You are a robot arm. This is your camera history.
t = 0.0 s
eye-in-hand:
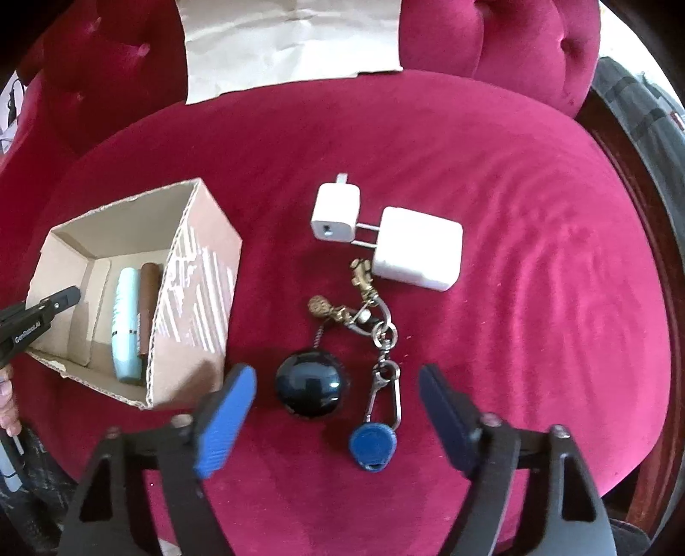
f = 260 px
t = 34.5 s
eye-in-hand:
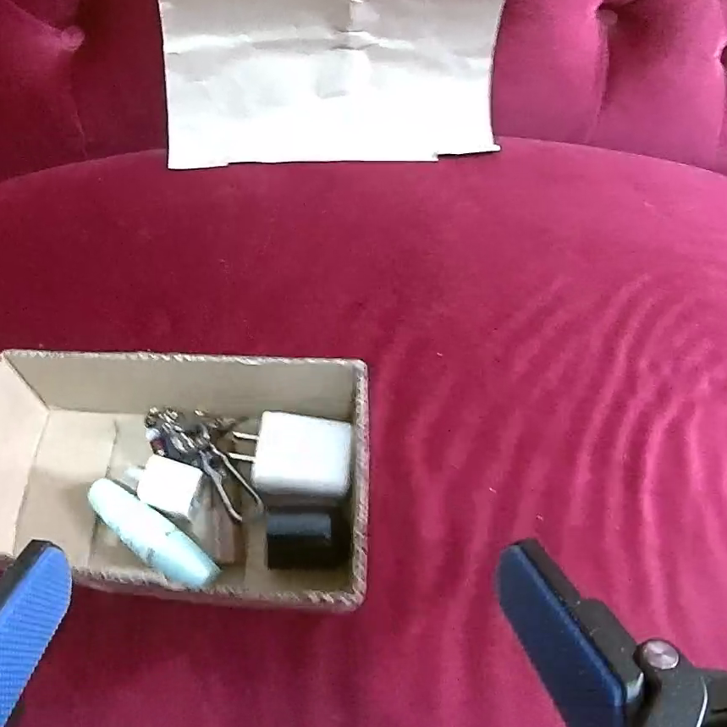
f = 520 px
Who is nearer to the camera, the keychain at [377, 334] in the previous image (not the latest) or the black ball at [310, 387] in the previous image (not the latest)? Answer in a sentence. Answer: Of the black ball at [310, 387] in the previous image (not the latest) and the keychain at [377, 334] in the previous image (not the latest), the one nearer the lens is the black ball.
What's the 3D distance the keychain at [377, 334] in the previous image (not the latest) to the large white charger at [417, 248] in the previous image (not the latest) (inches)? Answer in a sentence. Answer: The actual distance between the keychain at [377, 334] in the previous image (not the latest) and the large white charger at [417, 248] in the previous image (not the latest) is close to 2.2 in.
